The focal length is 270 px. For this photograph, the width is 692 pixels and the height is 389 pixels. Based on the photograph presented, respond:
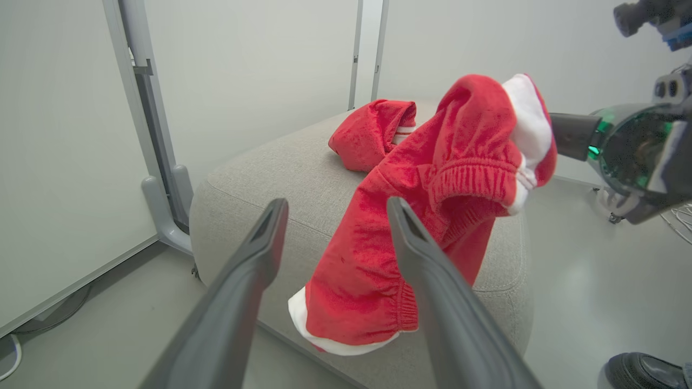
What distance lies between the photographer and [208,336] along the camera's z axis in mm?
56

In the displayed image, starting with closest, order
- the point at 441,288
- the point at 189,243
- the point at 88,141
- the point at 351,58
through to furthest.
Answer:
the point at 441,288
the point at 88,141
the point at 189,243
the point at 351,58

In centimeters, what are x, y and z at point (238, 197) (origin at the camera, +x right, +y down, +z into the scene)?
(-17.1, 1.6, 41.5)

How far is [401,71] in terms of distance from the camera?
134.3 cm

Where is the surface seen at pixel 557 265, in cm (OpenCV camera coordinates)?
(65.1, 24.1, 78.8)

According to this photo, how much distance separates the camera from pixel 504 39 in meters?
1.05

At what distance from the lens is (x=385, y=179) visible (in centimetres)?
18.1

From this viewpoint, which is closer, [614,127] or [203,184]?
[614,127]

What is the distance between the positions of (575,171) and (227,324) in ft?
5.56

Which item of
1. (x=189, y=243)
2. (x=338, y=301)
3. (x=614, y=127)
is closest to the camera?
(x=614, y=127)

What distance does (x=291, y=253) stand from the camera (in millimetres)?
361

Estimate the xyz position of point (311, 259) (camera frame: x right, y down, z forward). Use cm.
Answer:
(-4.5, 9.5, 34.8)

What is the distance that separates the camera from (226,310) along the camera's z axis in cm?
6.2

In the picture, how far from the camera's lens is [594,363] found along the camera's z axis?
1.729 feet

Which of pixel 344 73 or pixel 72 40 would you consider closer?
pixel 72 40

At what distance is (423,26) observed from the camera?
1200 mm

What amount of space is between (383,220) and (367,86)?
1430 millimetres

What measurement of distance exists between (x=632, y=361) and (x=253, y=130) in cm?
112.9

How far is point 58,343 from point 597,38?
180.9cm

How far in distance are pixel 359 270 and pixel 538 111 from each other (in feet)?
0.48

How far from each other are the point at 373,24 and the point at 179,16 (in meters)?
0.99

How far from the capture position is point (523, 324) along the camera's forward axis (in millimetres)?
293

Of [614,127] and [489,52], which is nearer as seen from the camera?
[614,127]
